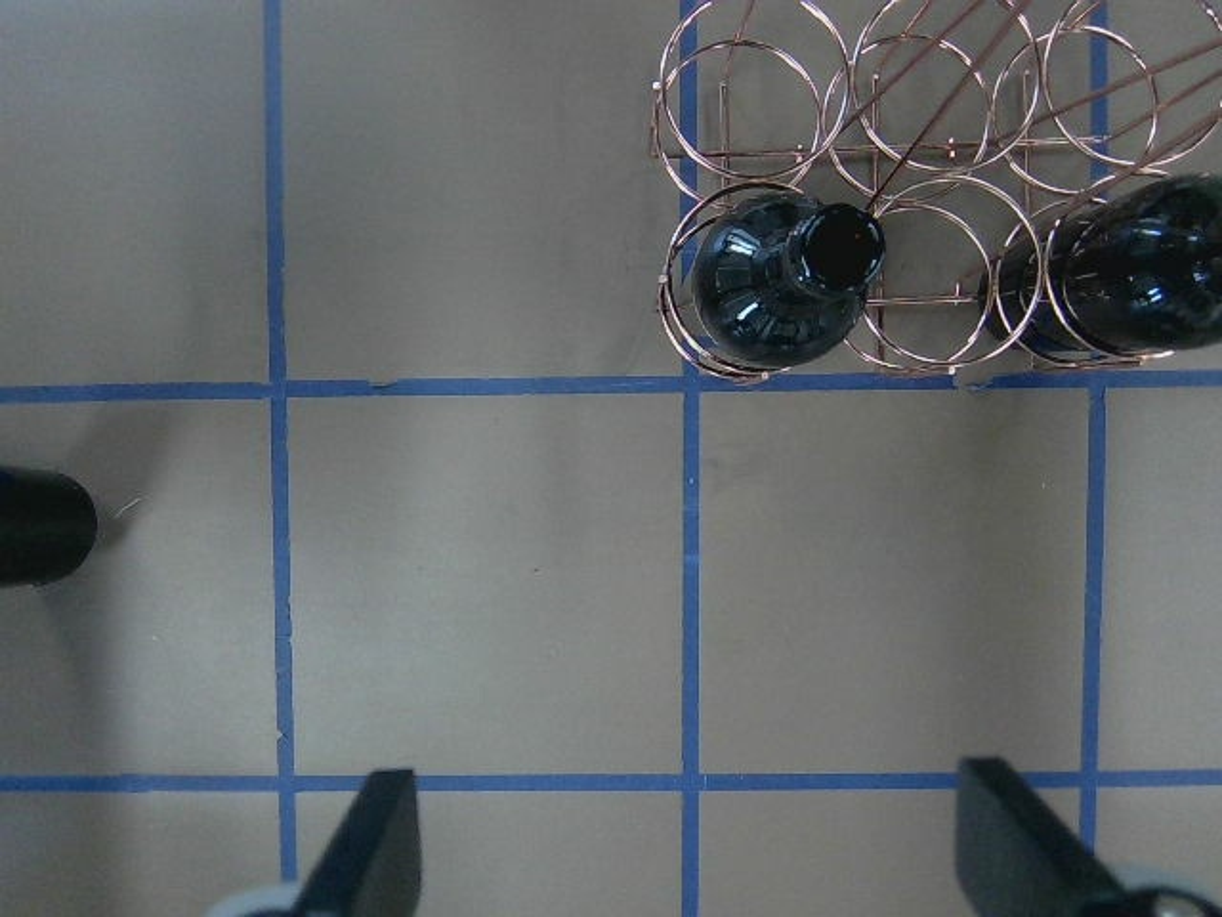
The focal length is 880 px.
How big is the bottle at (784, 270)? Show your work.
Physical size: about 7.0 cm
Opposite edges: (747, 364), (813, 199)
Size in the image = sqrt((813 - 747)^2 + (364 - 199)^2) = 178 px
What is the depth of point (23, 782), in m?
0.538
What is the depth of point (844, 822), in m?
0.532
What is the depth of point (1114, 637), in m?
0.524
